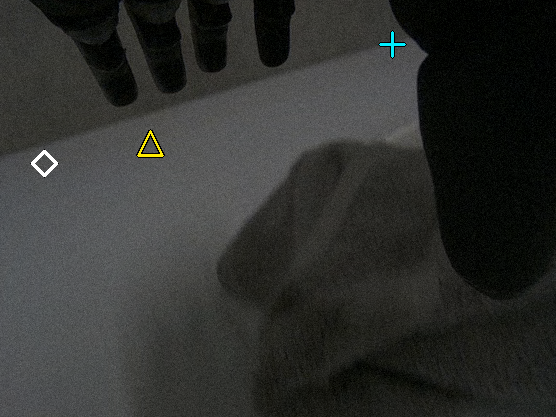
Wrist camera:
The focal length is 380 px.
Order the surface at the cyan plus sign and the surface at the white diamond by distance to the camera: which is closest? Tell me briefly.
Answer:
The surface at the white diamond is nearer the lens.
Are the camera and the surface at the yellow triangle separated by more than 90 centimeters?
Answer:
no
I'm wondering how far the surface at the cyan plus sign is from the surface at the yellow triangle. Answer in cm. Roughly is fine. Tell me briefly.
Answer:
They're about 63 centimeters apart.
